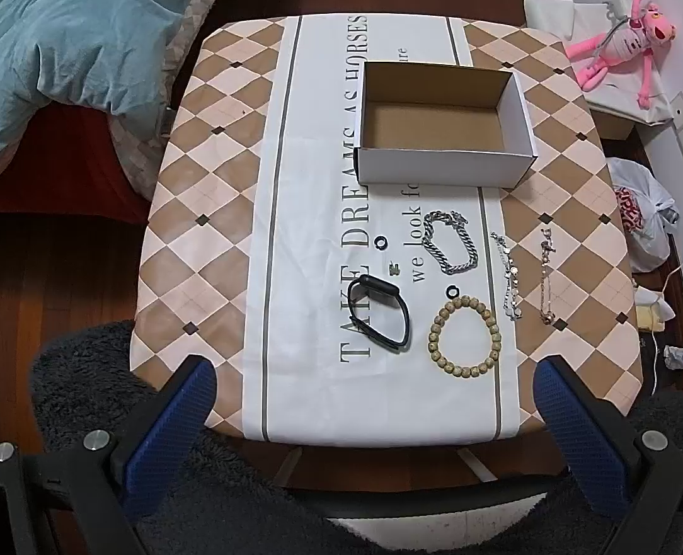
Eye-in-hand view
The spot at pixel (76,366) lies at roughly 30.6 centimetres from the camera.
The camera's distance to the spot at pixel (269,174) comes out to 42.1 centimetres.
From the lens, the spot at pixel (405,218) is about 39.8 centimetres away.
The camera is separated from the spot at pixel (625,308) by 35.2 centimetres.
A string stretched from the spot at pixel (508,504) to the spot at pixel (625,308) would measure 25.4 centimetres.
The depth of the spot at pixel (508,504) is 33.7 centimetres.
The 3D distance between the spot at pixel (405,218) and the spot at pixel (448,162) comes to 7.5 centimetres.
